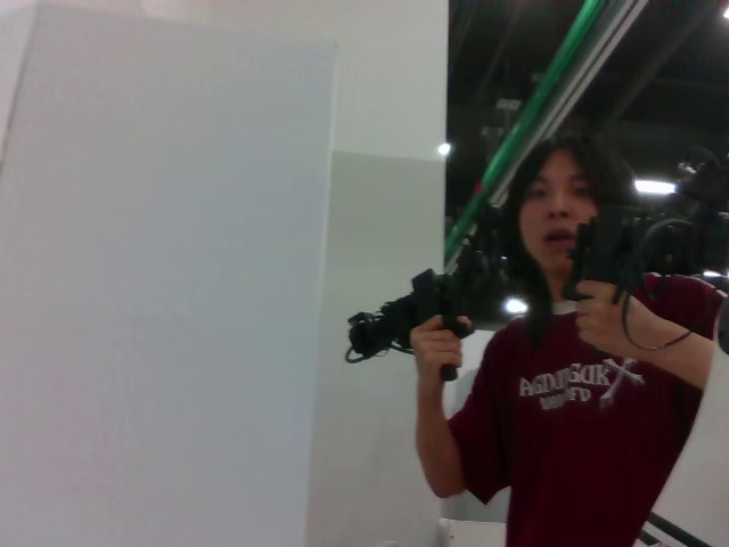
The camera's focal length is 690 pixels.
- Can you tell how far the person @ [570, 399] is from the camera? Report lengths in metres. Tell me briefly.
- Estimated at 0.99 m.
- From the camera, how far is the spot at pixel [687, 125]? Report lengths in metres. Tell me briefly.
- It's about 5.12 m away.
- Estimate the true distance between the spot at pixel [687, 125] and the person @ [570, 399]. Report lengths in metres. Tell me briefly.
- Around 4.80 m, point to point.
